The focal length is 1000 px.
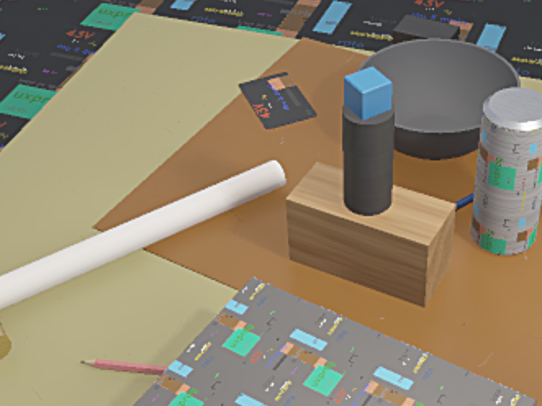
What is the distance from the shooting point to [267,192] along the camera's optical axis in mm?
883

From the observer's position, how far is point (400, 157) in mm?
919

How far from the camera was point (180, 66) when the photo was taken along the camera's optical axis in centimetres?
106.2

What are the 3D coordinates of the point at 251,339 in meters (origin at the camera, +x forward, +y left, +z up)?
(0.689, 0.014, -0.095)

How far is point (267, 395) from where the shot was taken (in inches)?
25.61

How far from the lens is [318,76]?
1.029m

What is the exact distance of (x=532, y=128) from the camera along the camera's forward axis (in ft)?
2.382

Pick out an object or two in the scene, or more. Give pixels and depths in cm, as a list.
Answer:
- block (370, 244): 76.2 cm
- card (277, 100): 99.9 cm

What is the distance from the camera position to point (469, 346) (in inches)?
29.24

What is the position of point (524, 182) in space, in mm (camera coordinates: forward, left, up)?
(758, -193, 16)

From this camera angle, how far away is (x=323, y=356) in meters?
0.673
